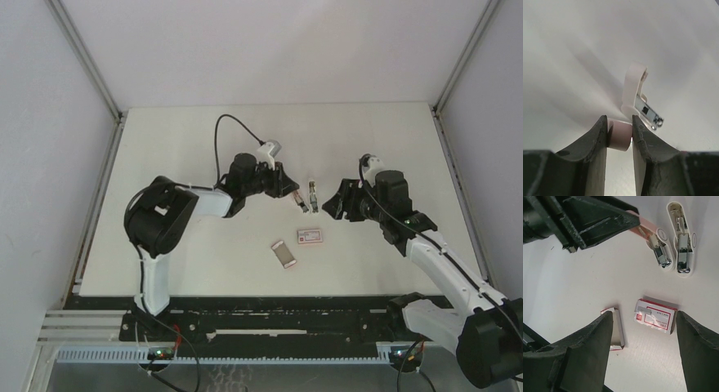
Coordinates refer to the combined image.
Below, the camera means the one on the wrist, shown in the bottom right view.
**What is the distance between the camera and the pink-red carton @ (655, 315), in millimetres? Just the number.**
269

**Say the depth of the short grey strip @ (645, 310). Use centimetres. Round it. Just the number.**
28

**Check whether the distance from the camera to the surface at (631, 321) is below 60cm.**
yes

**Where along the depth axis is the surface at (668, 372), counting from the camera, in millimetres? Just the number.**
266

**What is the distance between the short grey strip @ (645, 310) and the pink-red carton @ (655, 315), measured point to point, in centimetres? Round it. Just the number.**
2

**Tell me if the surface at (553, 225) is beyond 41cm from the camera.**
no

